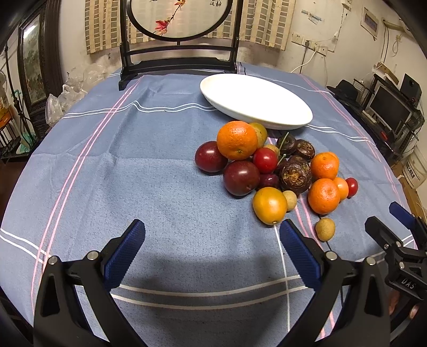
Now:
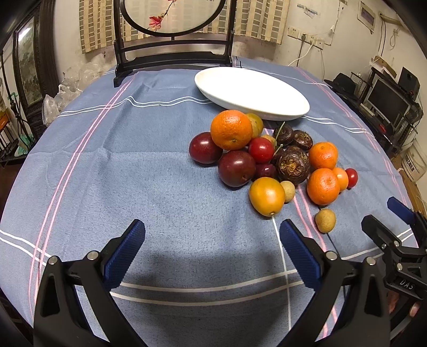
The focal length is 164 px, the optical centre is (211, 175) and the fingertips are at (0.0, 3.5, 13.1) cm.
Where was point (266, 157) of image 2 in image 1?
[269, 167]
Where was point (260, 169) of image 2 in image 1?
[264, 179]
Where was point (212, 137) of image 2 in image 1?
[218, 147]
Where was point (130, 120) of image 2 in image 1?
[135, 125]
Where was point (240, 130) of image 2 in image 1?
[246, 142]
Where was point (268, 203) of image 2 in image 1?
[271, 212]
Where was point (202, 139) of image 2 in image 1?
[208, 148]
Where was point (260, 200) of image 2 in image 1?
[263, 209]
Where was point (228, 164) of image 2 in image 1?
[233, 173]
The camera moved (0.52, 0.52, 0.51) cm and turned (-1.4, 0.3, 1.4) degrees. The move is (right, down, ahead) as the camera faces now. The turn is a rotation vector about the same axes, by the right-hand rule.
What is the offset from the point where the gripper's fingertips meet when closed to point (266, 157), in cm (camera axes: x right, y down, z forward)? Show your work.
In image 1: (269, 167)
Lens distortion: small
Without the rotation = (269, 167) rotated by (1.4, -0.3, -1.4) degrees = (268, 162)
Shift in y = 162 - 157 = 5 px, too small to triangulate
Depth by eye ≈ 17.3 cm
Right of the camera ≈ 6.0 cm
Down from the camera ≈ -2.0 cm
Offset = (right, down, depth) - fingertips = (6.0, -2.0, 17.3) - (0.0, 3.5, 13.1) = (6.0, -5.5, 4.2) cm
Would the fingertips close on that exact spot? no
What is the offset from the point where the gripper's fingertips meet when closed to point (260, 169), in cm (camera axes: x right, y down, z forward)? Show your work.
In image 1: (264, 179)
Lens distortion: small
Without the rotation = (264, 179) rotated by (1.4, -0.3, -1.4) degrees = (263, 174)
Shift in y = 174 - 169 = 5 px, too small to triangulate
Depth by eye ≈ 17.5 cm
Right of the camera ≈ 5.4 cm
Down from the camera ≈ -0.7 cm
Offset = (right, down, depth) - fingertips = (5.4, -0.7, 17.5) - (0.0, 3.5, 13.1) = (5.4, -4.2, 4.4) cm
Would the fingertips close on that exact spot? no
